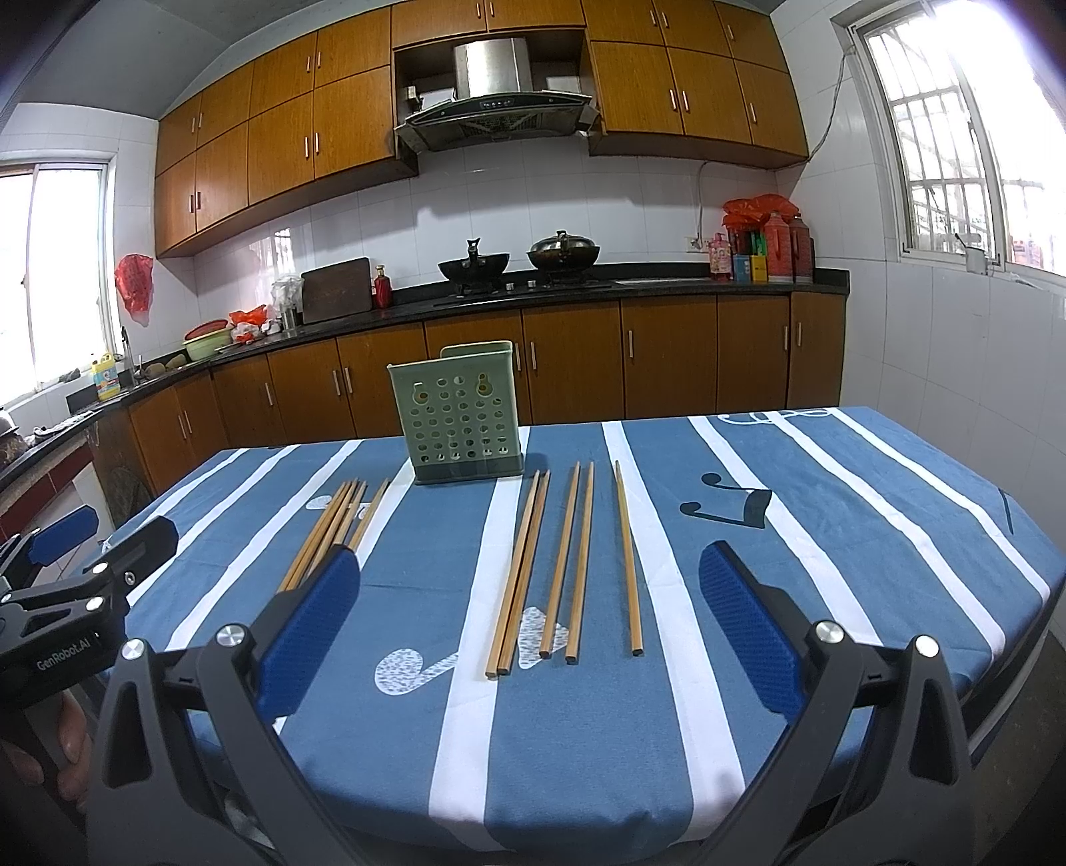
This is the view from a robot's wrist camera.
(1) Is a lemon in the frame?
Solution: no
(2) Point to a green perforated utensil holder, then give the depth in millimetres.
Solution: (460, 414), 433 millimeters
